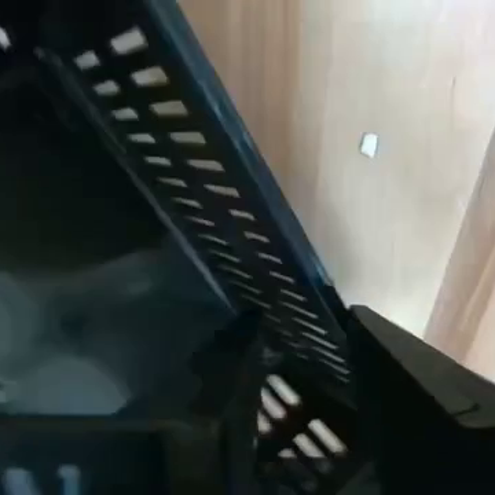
Range to the black basket at 25,235? Use inches. Tell me briefly.
Answer: Approximately 5.1 inches.
lateral offset of the black basket at 25,235 from the gripper fingers? Use inches. Answer in a sentence.
Answer: I'd say 3.2 inches to the left.
